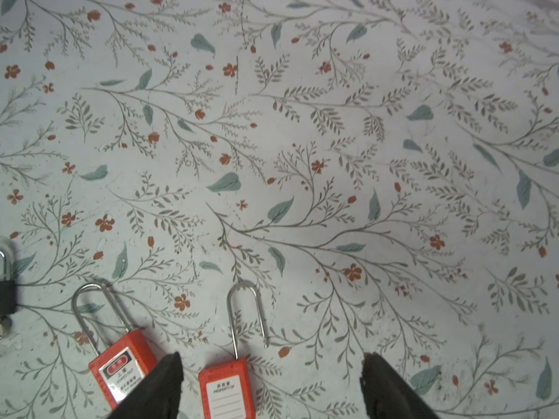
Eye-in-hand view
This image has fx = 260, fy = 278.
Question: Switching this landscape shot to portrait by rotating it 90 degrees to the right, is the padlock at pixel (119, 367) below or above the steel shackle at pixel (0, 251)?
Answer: below

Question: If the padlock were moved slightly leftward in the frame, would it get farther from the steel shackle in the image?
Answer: no

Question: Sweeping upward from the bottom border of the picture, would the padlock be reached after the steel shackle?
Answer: no

